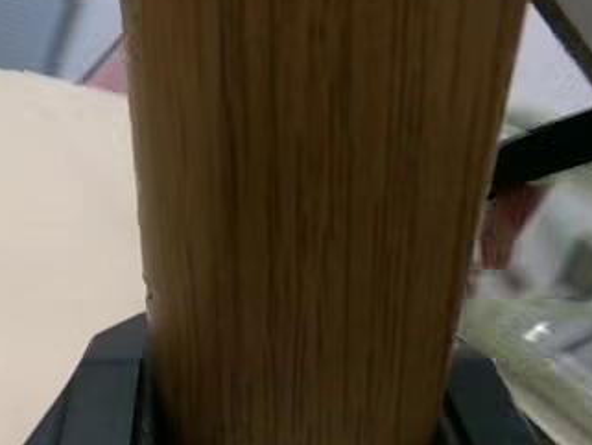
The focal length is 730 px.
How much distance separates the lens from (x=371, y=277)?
0.062 meters

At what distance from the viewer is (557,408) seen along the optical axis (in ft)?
1.434

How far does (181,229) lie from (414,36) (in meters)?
0.024

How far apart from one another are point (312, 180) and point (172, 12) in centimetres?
1.7

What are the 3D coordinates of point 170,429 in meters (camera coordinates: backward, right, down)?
(-0.074, -0.013, 0.022)

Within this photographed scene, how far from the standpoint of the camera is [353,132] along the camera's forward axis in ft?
0.188

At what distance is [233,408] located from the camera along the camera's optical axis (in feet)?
0.221

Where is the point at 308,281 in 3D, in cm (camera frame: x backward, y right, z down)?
(-6.2, 0.1, 0.5)

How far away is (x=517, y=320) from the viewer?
472 mm

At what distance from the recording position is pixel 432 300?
6.5 cm

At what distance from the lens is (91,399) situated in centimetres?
6.9

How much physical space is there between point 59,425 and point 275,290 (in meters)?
0.026

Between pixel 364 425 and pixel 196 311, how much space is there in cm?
2.0

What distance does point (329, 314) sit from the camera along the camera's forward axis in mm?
63

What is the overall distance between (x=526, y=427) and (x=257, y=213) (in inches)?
1.33

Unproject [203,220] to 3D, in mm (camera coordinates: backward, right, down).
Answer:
(-60, -8, 0)

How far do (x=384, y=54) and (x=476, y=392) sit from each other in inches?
1.46

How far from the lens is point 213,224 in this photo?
0.196ft
